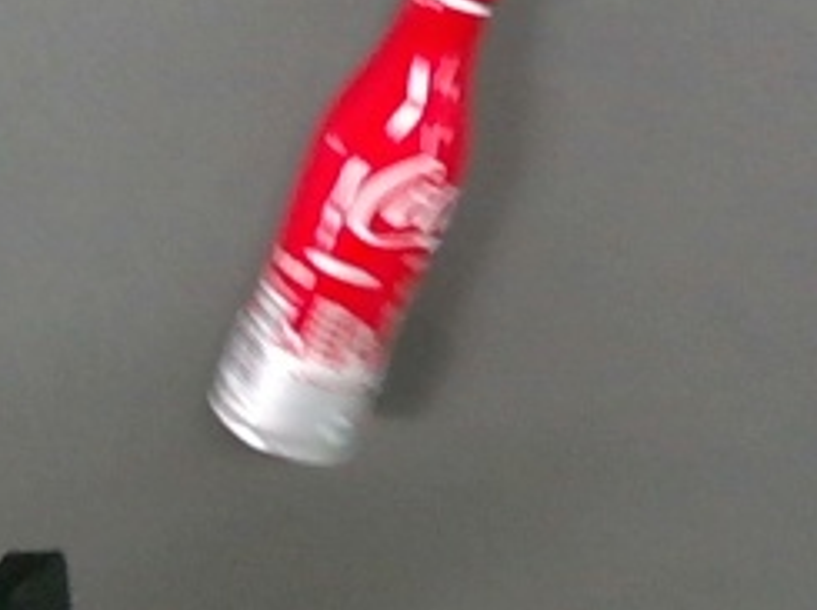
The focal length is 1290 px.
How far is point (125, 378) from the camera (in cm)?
48.9
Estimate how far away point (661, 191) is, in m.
0.472
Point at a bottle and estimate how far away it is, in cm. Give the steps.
Position in the image: (305, 365)
Opposite edges: (304, 168), (443, 226)
Size in the image = sqrt((443 - 304)**2 + (226 - 168)**2) = 151 px
Real size ~ 5.1 cm
Depth = focal length * real size / size in the image = 1290 * 5.1 / 151 = 43.6 cm
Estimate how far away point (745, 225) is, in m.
0.474
